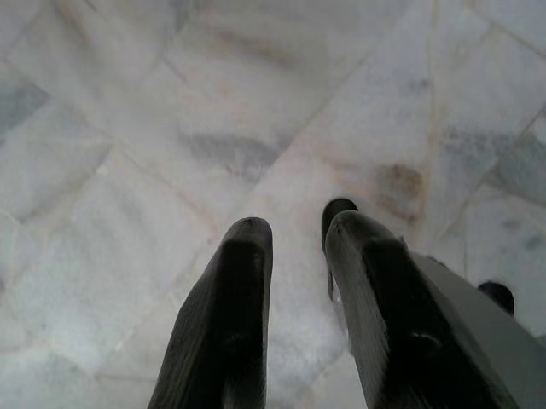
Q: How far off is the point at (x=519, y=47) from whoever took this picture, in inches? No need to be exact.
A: 25in.
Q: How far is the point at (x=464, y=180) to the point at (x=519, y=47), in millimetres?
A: 271mm.
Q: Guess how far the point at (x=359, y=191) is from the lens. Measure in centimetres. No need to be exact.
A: 65cm.
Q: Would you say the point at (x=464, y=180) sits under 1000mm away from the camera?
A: Yes.
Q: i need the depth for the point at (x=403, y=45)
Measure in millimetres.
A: 658mm.
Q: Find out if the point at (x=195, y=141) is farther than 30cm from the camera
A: Yes.
